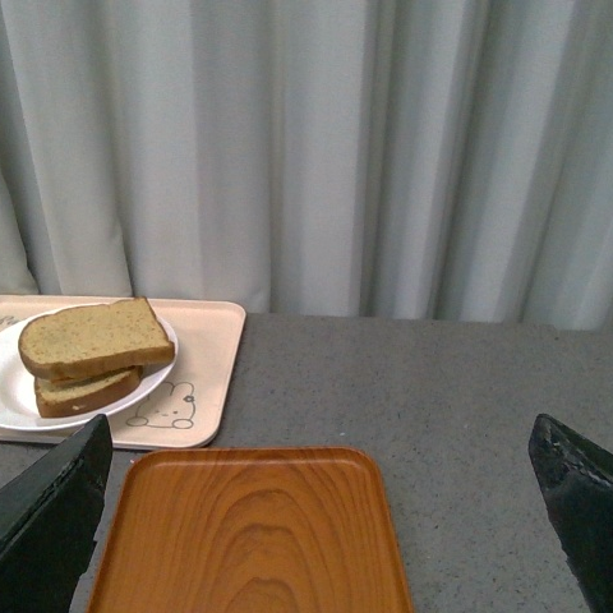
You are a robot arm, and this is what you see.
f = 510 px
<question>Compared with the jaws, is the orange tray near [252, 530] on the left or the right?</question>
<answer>Left</answer>
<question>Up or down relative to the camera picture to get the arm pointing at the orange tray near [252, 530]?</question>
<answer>Down</answer>
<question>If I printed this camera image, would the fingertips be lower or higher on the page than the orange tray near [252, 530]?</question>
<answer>Higher</answer>
